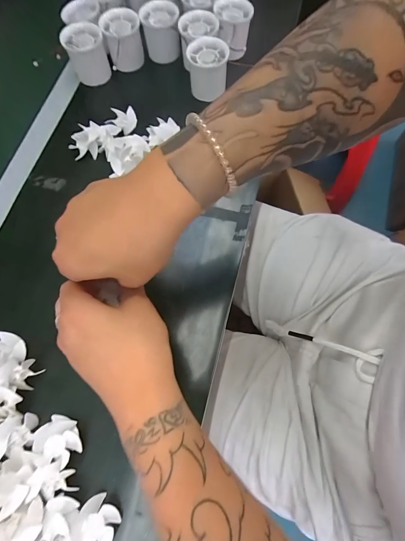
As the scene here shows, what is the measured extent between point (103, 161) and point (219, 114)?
25.6cm

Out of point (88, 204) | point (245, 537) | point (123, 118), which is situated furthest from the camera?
point (123, 118)

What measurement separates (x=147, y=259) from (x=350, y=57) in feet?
0.557

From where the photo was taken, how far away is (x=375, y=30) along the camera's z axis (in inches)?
6.11

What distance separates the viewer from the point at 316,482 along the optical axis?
0.320 m

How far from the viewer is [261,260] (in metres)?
0.459

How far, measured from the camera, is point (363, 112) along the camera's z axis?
17.5 centimetres

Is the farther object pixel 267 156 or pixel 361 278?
pixel 361 278

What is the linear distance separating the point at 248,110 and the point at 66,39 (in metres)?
0.386

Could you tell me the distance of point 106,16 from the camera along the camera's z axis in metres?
0.417

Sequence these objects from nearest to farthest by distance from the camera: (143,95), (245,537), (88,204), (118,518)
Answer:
1. (245,537)
2. (88,204)
3. (118,518)
4. (143,95)

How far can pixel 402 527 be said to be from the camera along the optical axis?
0.800 ft

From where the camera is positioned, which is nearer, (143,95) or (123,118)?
(123,118)

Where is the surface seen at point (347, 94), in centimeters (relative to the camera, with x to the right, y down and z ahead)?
(8.5, -10.3, 16.7)

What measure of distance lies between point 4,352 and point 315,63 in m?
0.366

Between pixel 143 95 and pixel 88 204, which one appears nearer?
pixel 88 204

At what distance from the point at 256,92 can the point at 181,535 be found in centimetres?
25.3

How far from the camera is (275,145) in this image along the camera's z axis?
17.4cm

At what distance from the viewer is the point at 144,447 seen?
0.165 meters

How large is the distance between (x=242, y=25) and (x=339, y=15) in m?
0.316

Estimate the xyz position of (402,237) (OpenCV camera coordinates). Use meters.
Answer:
(0.565, -0.092, 0.782)

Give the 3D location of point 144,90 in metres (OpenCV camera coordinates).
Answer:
(-0.097, -0.302, 0.482)

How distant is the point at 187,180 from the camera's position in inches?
6.66
